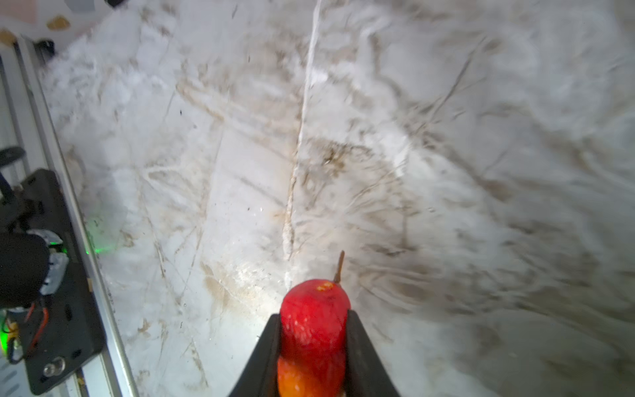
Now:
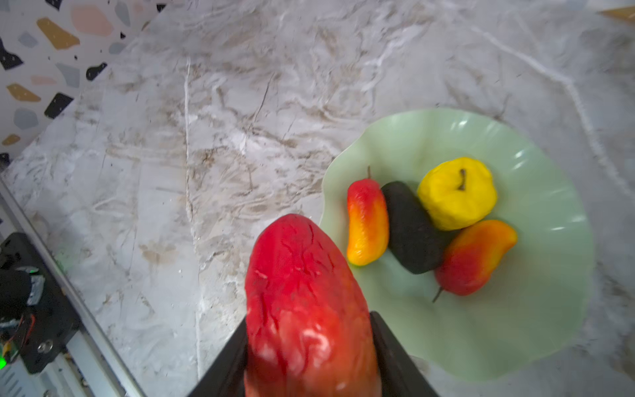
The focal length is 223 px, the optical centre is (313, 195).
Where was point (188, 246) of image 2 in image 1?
[275, 302]
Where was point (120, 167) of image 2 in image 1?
[193, 121]
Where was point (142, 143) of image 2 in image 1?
[231, 93]
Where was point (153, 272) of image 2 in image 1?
[216, 319]
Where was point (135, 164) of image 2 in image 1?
[215, 125]
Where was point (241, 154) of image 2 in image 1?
[395, 176]
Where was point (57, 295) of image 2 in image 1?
[81, 289]
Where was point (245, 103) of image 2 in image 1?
[419, 79]
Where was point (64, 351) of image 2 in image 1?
[79, 375]
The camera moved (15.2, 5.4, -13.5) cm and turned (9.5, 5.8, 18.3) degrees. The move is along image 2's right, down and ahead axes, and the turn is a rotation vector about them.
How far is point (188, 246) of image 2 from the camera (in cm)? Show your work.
Same point in image 1: (275, 302)
Lens distortion: small, but non-square pixels can throw off triangulation
Estimated depth ~ 29.8 cm
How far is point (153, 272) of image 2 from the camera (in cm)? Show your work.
Same point in image 1: (216, 319)
Lens distortion: small, but non-square pixels can throw off triangulation
Estimated depth ~ 29.5 cm
